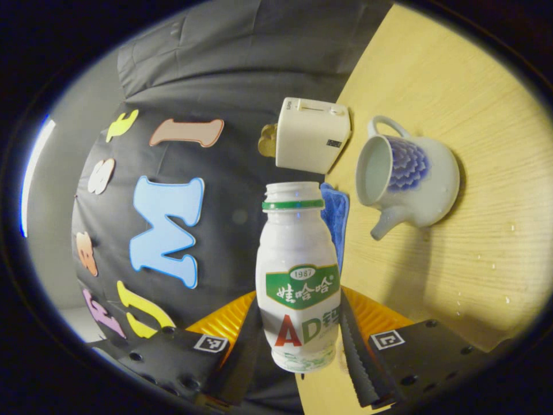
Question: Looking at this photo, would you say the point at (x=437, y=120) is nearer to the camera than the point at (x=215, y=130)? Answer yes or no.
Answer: yes

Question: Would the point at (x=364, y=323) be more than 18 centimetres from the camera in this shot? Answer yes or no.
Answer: no

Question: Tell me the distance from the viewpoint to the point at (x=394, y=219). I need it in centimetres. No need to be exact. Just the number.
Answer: 11

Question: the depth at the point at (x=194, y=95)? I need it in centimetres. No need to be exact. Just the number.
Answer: 60

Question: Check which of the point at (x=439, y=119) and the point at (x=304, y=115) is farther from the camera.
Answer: point at (x=304, y=115)

